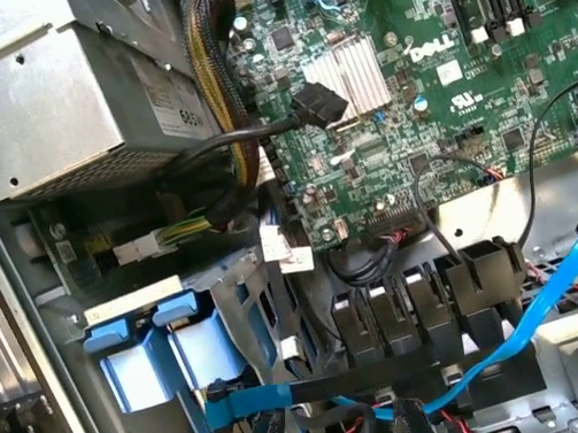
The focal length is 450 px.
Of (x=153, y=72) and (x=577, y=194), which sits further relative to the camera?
(x=577, y=194)

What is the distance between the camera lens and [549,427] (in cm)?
20.9

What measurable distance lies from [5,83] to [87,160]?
0.040m

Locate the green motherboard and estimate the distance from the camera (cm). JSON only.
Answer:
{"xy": [453, 118], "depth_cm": 28.6}

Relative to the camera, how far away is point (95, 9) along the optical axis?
176mm

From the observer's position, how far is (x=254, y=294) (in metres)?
0.225

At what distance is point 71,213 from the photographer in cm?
20.9

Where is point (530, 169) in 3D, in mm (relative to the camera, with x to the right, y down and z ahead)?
(147, -29, 271)

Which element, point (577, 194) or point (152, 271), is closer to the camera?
point (152, 271)

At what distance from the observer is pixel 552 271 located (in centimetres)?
28.0

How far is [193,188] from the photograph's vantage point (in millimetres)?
287

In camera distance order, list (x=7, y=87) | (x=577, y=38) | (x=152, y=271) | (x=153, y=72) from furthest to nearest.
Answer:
(x=577, y=38) > (x=152, y=271) > (x=153, y=72) > (x=7, y=87)

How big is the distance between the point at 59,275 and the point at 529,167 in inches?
10.69

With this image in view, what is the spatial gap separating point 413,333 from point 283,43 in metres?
0.195

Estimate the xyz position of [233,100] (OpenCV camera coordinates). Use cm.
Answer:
(-2.7, -5.7, 22.6)

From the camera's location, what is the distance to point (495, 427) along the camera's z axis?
223 mm

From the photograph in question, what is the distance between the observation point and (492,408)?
0.738 feet

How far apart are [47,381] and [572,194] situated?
1.038 feet
